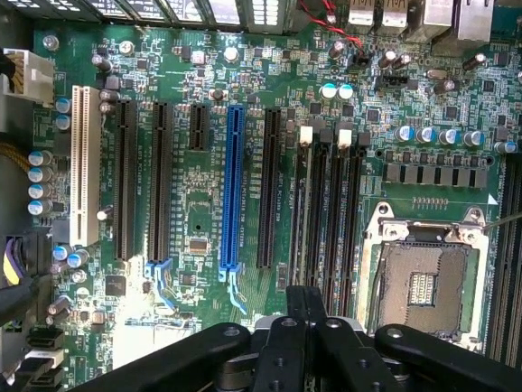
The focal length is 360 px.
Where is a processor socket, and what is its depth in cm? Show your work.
Location: (425, 275)
Edges: (361, 271), (484, 279)
Size in pixels = sqrt((484 - 361)^2 + (279 - 271)^2) = 123 px
Actual size: about 7.6 cm
Depth = focal length * actual size / size in pixels = 360 * 7.6 / 123 = 22.2 cm
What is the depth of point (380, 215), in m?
0.21
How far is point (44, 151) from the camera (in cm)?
19.8
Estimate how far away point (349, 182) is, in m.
0.20
